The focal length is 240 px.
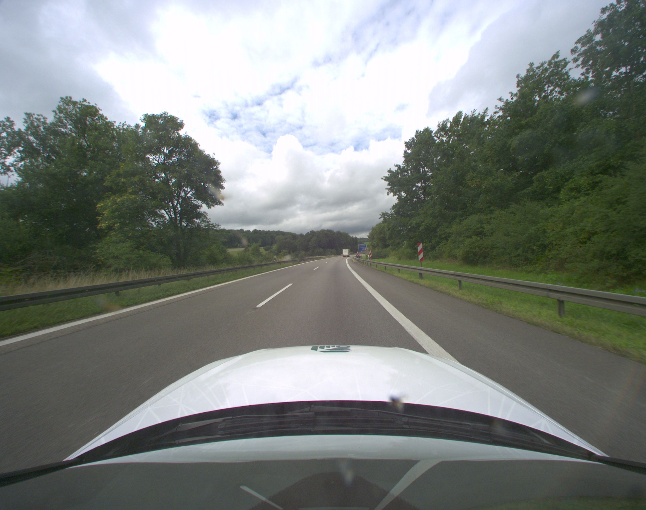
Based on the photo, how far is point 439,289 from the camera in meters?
9.66

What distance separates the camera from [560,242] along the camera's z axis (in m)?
9.38

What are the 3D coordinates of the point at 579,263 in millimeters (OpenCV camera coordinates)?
(8610, 337, 8254)

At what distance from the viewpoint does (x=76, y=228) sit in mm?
21342

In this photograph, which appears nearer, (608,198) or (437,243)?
(608,198)

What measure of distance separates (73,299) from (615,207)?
630 inches

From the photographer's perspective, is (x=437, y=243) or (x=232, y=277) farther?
(x=437, y=243)

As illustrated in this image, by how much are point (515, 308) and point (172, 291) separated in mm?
11644

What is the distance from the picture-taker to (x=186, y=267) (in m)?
18.2

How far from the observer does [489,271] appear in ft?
46.5

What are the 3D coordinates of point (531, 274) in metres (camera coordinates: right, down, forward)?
(9.53, 0.97, 11.27)

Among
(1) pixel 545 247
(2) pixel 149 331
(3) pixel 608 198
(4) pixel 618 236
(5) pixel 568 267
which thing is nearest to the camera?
(2) pixel 149 331

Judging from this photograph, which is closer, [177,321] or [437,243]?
[177,321]

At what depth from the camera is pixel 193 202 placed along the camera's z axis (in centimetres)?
1876

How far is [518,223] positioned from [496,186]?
14.6 feet

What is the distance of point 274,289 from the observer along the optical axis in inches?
420

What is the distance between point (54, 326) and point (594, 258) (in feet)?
54.9

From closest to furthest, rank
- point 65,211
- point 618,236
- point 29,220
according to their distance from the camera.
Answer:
point 618,236 < point 29,220 < point 65,211

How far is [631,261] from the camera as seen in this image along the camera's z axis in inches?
308

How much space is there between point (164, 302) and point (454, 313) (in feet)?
29.2

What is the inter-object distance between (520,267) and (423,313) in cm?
1112

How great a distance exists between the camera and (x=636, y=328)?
14.0ft

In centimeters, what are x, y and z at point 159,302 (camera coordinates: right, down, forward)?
(-563, 163, 809)
